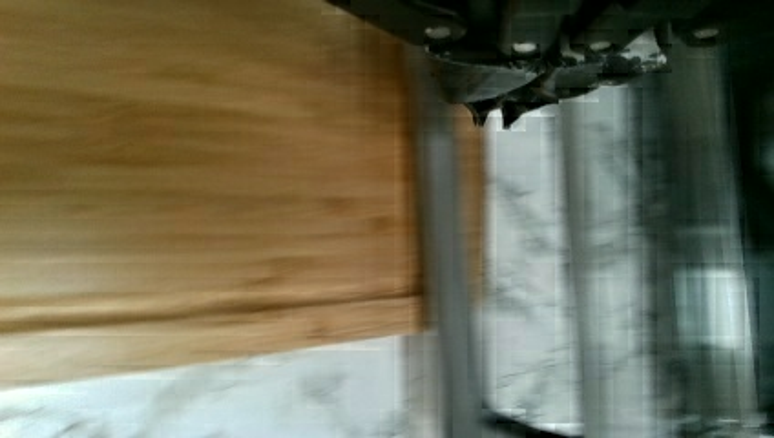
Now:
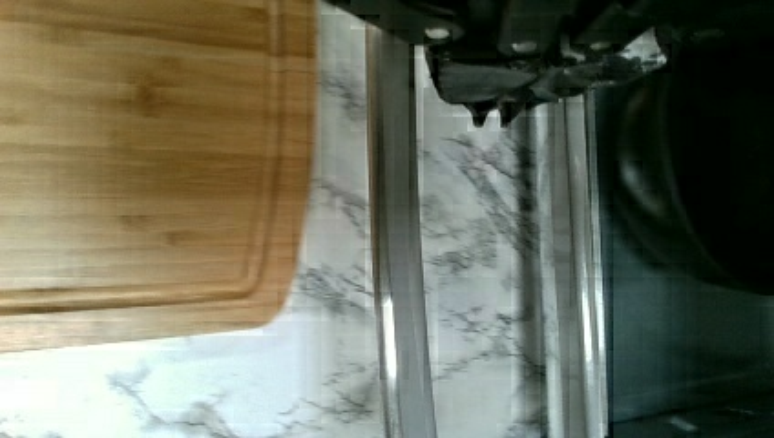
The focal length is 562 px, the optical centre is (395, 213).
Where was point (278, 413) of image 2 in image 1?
hidden
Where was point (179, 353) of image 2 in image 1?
[375, 354]
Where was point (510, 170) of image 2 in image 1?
[647, 162]
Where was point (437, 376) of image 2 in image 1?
[592, 375]
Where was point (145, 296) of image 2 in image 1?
[365, 291]
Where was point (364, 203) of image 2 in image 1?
[530, 192]
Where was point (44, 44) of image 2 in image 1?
out of view
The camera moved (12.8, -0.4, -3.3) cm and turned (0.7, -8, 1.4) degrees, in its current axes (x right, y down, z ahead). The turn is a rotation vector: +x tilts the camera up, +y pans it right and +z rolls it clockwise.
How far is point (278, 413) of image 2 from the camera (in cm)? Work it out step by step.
Match in image 1: hidden, so can't triangulate
Estimated depth ≈ 28.4 cm
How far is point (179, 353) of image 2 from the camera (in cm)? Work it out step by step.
Match in image 1: (375, 354)
Lens distortion: small
Corrected for the turn = (375, 354) rotated by (-0.7, 8, -1.4) degrees = (457, 362)
Parallax in x = 457 - 179 = 278 px
Pixels from centre = 457 - 395 = 62 px
Depth = (focal length · move right - pixels from centre · move ahead) / parallax = (562 · 12.8 - 62 · (-3.3)) / 278 = (7193.6 - (-204.6)) / 278 = 7398.2 / 278 = 26.6 cm
